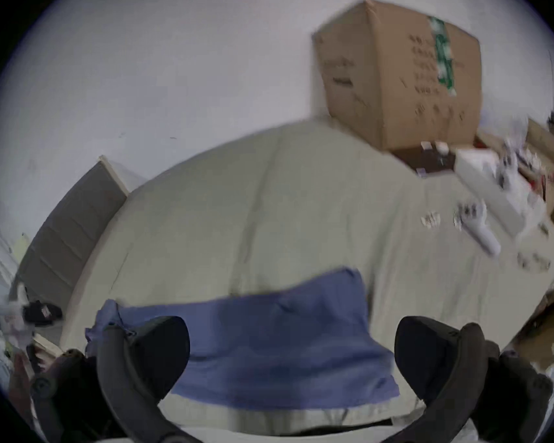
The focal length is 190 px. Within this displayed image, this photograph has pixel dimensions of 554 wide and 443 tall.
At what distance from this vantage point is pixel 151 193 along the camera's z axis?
0.894m

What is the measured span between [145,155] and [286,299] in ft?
4.117

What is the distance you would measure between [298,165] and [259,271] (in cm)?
40.5

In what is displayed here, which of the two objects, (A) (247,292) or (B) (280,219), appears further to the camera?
(B) (280,219)

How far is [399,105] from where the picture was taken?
418 mm

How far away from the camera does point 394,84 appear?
373 millimetres

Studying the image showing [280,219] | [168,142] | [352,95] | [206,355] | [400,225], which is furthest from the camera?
[168,142]

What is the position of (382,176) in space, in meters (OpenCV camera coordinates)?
(0.297, -0.131, 0.461)

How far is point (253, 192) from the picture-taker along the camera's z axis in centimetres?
54.9

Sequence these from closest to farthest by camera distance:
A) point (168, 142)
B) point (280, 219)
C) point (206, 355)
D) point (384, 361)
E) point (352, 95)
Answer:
point (384, 361)
point (206, 355)
point (280, 219)
point (352, 95)
point (168, 142)

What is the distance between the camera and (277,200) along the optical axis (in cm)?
48.9

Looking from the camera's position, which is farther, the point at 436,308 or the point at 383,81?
the point at 383,81

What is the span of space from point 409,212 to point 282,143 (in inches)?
25.49

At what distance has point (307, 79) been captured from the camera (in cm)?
83.1

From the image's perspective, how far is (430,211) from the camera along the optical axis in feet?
1.081

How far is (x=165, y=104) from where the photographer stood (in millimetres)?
807

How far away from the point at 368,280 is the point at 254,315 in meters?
0.197

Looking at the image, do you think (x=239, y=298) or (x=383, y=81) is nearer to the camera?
(x=239, y=298)

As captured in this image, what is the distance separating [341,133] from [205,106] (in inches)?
29.25

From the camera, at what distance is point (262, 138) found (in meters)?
0.959

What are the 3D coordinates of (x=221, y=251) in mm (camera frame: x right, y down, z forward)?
(-128, 67, 407)

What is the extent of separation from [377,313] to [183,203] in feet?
2.270

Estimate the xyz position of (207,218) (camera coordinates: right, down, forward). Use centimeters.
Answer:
(-20.5, -0.9, 52.0)
